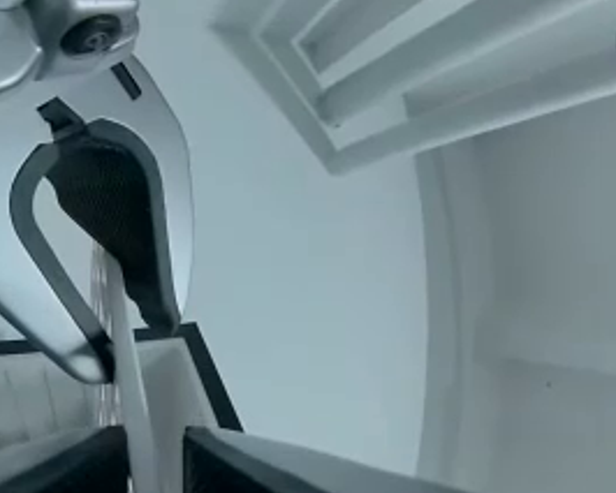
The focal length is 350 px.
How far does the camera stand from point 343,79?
46.75 inches

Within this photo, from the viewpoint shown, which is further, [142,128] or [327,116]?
[327,116]

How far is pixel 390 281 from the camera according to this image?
1.46 m

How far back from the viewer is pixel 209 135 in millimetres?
979

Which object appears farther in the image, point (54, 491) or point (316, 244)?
point (316, 244)

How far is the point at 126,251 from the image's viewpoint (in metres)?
0.12

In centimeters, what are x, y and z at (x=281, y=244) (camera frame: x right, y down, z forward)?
(-8.1, -0.8, 111.2)

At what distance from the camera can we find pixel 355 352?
1.33m

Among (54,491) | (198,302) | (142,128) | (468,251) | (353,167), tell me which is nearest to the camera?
(54,491)

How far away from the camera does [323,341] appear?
4.001 feet

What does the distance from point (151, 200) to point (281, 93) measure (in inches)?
46.10

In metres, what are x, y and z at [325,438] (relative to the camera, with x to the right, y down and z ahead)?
(0.102, 0.699, 1.251)

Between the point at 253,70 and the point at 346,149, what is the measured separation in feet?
1.31

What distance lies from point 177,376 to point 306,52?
1.31 m

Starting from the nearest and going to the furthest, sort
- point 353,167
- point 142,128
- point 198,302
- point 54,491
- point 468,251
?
point 54,491, point 142,128, point 198,302, point 353,167, point 468,251

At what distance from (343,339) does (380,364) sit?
0.26 m

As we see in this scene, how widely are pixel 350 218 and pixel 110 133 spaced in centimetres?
124.1

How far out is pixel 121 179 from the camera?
0.11 meters

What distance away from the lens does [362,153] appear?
1154 millimetres

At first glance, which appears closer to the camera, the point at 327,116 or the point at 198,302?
the point at 198,302

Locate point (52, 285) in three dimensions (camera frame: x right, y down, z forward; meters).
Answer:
(-0.070, 0.011, 0.079)

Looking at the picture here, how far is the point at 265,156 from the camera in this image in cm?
109.6

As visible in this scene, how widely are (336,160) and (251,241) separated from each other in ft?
1.45
